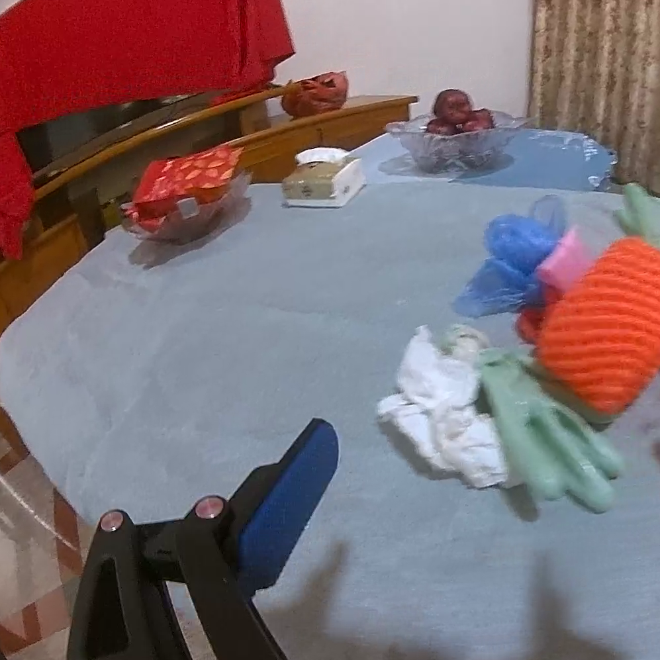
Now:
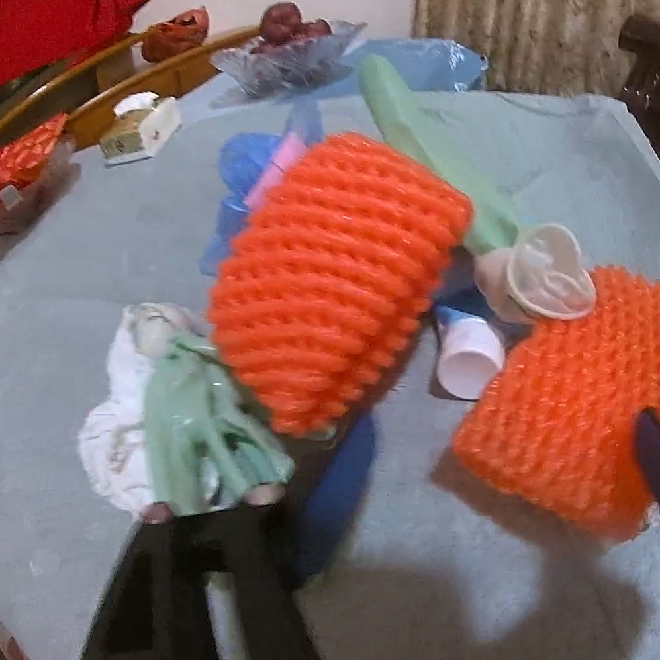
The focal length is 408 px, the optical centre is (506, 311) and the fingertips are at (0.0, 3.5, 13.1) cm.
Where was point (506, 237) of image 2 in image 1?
out of view
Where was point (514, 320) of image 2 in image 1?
out of view
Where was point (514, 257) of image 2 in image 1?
out of view
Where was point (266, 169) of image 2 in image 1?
[556, 248]
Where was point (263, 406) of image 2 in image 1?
[585, 400]
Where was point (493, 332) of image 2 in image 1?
out of view
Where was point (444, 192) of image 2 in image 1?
out of view
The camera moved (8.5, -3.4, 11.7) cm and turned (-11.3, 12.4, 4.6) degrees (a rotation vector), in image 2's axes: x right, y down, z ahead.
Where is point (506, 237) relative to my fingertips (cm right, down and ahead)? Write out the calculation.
Match in image 1: out of view, so can't triangulate
Depth ≈ 16.8 cm
Right of the camera = (x − centre x) × depth / focal length = (506 − 506) × 16.8 / 408 = 0.0 cm
Down from the camera = (y − centre y) × depth / focal length = (237 − 311) × 16.8 / 408 = -3.0 cm
From the fingertips = (right, down, depth) − fingertips = (0.0, -3.0, 16.8) − (0.0, 3.5, 13.1) = (0.0, -6.5, 3.7) cm
Between the fingers? no
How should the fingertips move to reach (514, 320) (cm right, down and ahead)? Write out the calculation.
Match in image 1: out of view, so can't triangulate
Depth ≈ 16.1 cm
Right of the camera = (x − centre x) × depth / focal length = (514 − 506) × 16.1 / 408 = 0.3 cm
Down from the camera = (y − centre y) × depth / focal length = (320 − 311) × 16.1 / 408 = 0.4 cm
From the fingertips = (right, down, depth) − fingertips = (0.3, 0.4, 16.1) − (0.0, 3.5, 13.1) = (0.3, -3.1, 3.0) cm
Between the fingers? no
